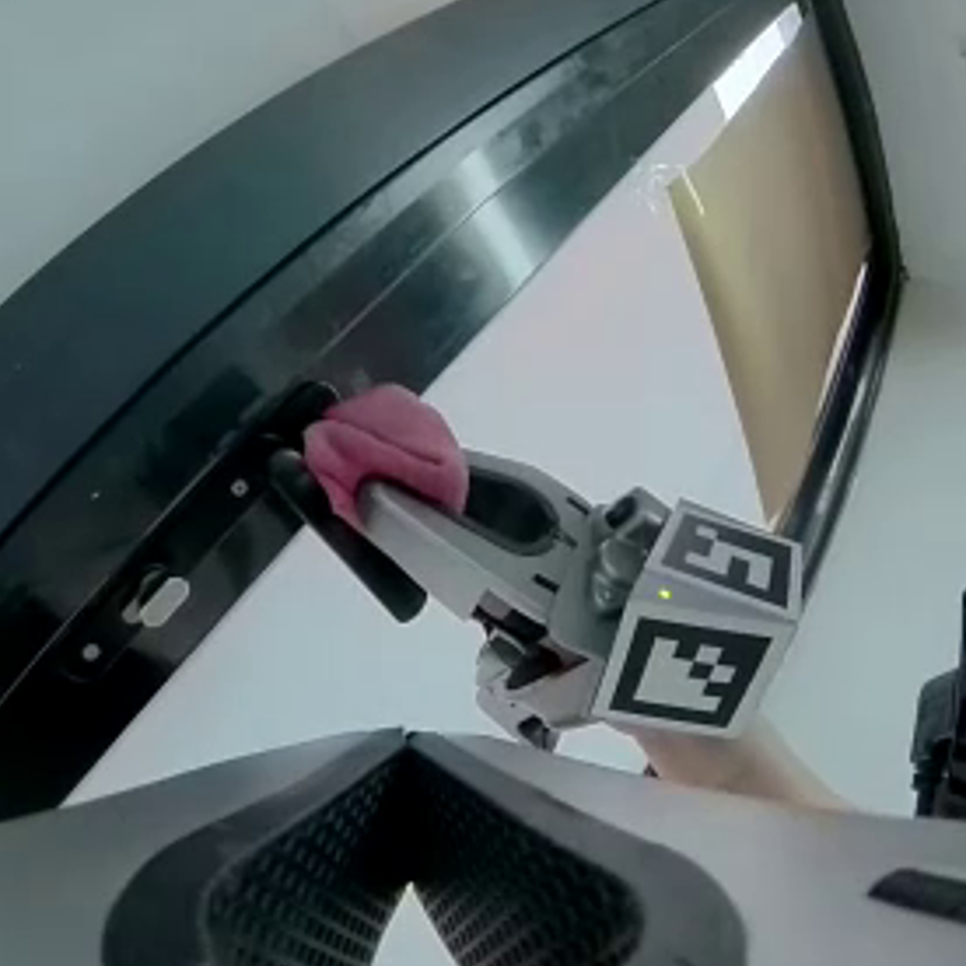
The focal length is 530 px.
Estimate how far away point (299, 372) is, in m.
0.267
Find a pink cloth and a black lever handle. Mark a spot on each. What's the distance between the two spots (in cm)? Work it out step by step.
Pink cloth: pixel (386, 432), depth ≈ 26.3 cm
Black lever handle: pixel (386, 579), depth ≈ 26.9 cm
Offset across the image ≈ 7.6 cm
Depth offset = 26.9 − 26.3 = 0.6 cm
Distance = √(offset across the image² + depth offset²) = √(7.6² + 0.6²) = 7.6 cm
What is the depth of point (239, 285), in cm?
23.3
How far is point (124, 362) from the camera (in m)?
0.207
